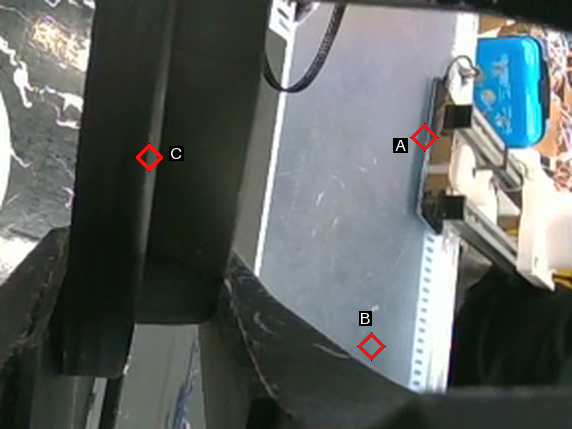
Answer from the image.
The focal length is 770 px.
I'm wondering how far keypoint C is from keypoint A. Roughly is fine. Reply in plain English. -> Just about 81 centimetres.
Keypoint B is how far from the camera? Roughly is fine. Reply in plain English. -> I'd say 76 centimetres.
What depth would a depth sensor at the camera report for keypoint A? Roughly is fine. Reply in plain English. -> 87 centimetres, roughly.
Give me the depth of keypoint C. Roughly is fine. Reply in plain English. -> Looks like 9 centimetres.
